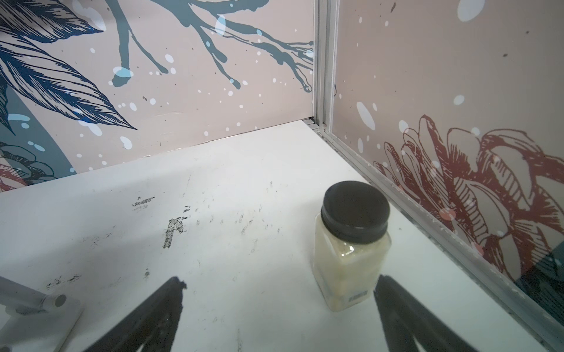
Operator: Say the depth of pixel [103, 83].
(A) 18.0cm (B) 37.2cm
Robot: (B)
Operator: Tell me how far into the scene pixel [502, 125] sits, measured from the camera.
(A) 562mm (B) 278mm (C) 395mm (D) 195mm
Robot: (D)
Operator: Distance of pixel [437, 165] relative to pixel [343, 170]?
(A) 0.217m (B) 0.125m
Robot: (B)
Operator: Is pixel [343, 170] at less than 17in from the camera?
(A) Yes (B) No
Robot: (A)
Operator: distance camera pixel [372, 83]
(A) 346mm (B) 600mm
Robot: (A)
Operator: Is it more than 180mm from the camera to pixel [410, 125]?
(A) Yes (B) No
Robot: (A)
